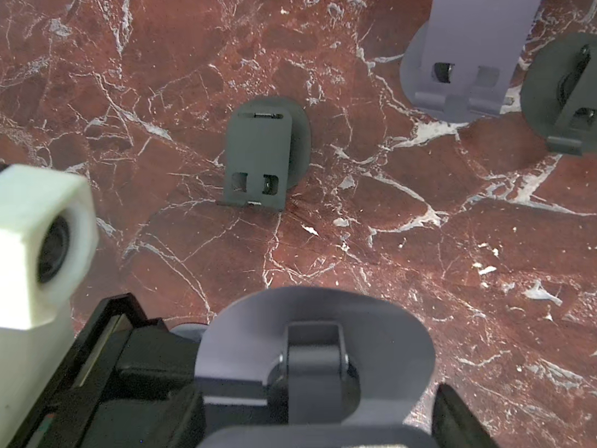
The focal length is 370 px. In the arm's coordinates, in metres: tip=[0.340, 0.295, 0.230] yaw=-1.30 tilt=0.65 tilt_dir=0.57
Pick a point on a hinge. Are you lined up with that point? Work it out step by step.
Hinge: at (312, 361)
Spot straight below the gripper: (316, 405)
Offset right in the picture ≈ -0.004 m
Offset up in the picture ≈ 0.006 m
Picture right, in the arm's axes = (cos(yaw), sin(yaw)) = (cos(-1.30), sin(-1.30)) = (0.267, -0.964)
Picture up, in the arm's axes = (-sin(yaw), cos(yaw)) = (0.964, 0.267)
Move = offset right × picture right + offset up × picture up = -0.004 × (0.267, -0.964) + 0.006 × (0.964, 0.267) = (0.005, 0.005) m
Goal = tip + move = (0.340, 0.295) + (0.005, 0.005) = (0.345, 0.300) m
Distance to move = √(0.005² + 0.005²) = 0.007 m
Lined up (within 0.02 m)? 0.007 < 0.02, so yes
